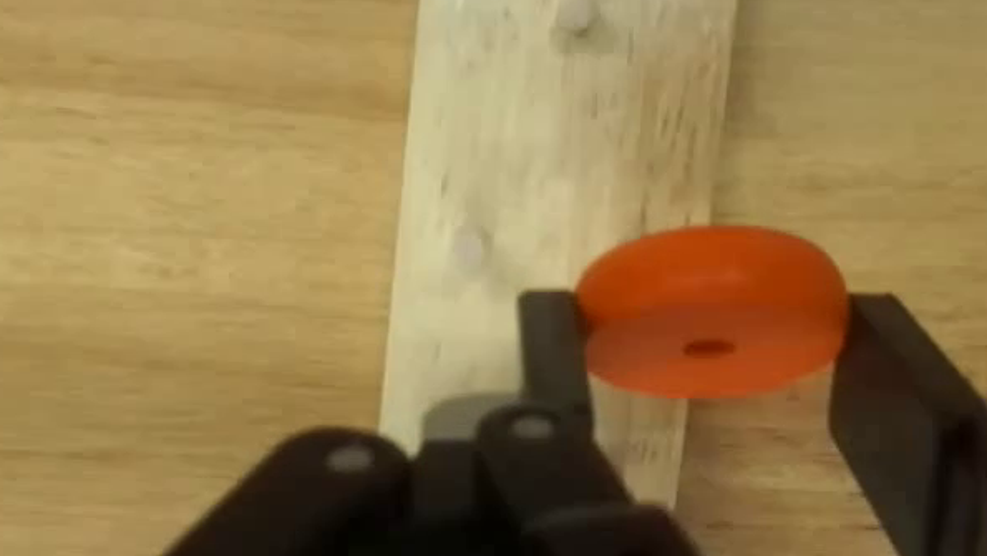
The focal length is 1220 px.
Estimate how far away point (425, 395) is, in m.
0.214
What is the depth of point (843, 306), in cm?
16.2
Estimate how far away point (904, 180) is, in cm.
22.1
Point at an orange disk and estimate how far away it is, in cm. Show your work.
Pixel: (715, 274)
Endpoints: (578, 312), (850, 312)
Span in the image = 850 − 578 = 272 px
True span ≈ 3.6 cm
Depth = focal length × true span ÷ span in the image = 1220 × 3.6 ÷ 272 = 16.1 cm
